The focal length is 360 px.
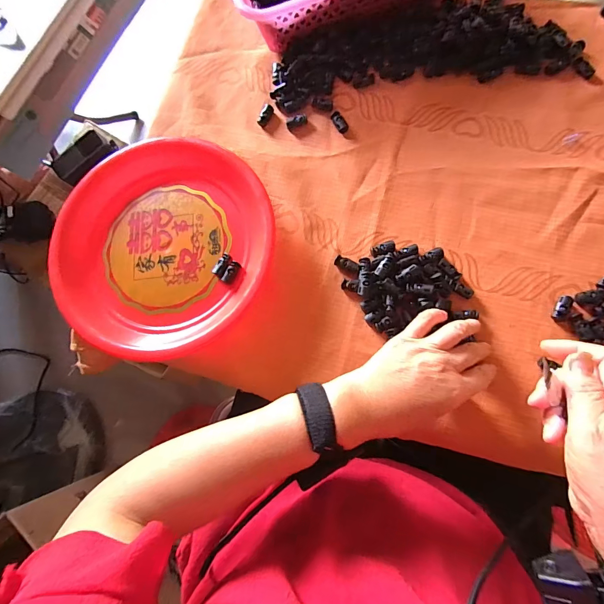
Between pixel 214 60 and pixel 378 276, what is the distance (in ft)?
1.265

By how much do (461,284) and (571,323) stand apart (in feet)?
0.379

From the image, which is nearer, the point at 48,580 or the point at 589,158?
the point at 48,580

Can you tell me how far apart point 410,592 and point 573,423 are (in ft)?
0.568

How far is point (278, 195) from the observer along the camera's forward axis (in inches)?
17.19

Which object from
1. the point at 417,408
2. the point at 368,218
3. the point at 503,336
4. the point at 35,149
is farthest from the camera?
the point at 35,149

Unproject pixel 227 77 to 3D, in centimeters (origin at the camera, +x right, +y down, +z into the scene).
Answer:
(-10.2, -30.6, 48.8)

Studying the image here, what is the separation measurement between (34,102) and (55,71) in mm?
66

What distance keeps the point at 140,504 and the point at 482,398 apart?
330 millimetres

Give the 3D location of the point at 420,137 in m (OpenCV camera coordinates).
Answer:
(0.145, -0.200, 0.437)

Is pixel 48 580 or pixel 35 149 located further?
pixel 35 149

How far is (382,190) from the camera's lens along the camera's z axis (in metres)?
0.428

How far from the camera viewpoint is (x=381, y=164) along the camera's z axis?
435mm

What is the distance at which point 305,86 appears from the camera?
1.514ft

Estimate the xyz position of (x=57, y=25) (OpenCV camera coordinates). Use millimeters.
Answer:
(-359, -406, 525)

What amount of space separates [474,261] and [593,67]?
0.287m

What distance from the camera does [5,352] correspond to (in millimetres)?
970

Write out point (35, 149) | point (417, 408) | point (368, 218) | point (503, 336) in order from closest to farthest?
point (417, 408) < point (503, 336) < point (368, 218) < point (35, 149)

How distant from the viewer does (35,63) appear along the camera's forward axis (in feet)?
1.701

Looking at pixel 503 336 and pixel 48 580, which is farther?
pixel 503 336

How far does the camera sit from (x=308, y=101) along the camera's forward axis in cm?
46.2

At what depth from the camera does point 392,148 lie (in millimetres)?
438

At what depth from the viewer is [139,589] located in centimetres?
20.7
